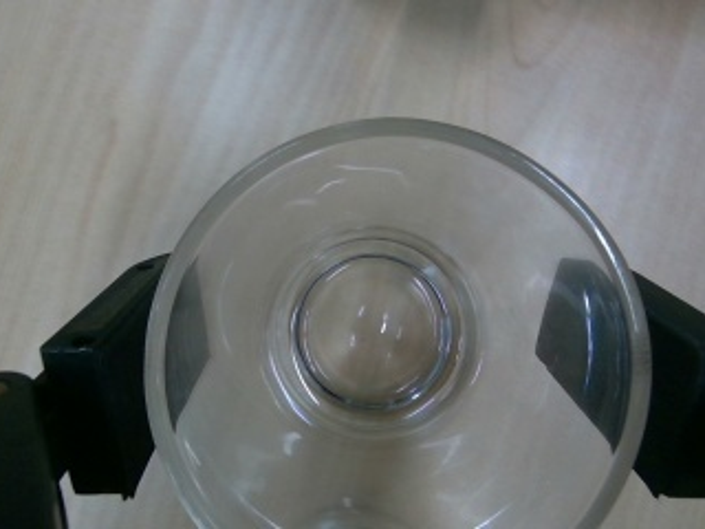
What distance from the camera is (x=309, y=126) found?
0.532ft

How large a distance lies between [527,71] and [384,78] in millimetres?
47

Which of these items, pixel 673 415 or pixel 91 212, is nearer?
pixel 673 415

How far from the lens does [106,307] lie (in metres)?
0.075

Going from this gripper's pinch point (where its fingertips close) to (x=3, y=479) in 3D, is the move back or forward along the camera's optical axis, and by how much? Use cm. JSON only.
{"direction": "back", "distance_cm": 6.4}

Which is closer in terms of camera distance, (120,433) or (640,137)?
(120,433)

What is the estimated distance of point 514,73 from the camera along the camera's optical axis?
0.161 metres

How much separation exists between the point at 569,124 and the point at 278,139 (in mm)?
96

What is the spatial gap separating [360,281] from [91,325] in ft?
0.313

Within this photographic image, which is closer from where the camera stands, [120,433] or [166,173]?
[120,433]

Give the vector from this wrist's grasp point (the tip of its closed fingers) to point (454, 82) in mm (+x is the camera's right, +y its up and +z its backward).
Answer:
(30, 68, -47)

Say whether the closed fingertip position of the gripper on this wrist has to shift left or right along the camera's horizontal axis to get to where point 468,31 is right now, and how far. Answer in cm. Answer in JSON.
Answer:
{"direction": "right", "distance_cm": 3.4}

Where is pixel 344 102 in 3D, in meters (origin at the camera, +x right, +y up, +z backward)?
(-0.003, 0.055, -0.162)

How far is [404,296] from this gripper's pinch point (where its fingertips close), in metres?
0.041

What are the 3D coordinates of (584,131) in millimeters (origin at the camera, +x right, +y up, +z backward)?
(76, 44, -159)

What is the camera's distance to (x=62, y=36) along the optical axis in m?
0.168

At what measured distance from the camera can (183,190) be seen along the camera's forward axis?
0.532 ft

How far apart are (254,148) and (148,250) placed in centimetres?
5.0

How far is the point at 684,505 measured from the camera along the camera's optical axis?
0.145 m

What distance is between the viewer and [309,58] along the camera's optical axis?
164 millimetres

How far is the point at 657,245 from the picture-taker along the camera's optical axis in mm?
156

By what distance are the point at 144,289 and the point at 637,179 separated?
5.99 inches

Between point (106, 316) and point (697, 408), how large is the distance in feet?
0.292

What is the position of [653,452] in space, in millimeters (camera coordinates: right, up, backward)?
(48, -30, -79)

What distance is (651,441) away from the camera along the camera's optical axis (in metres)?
0.079
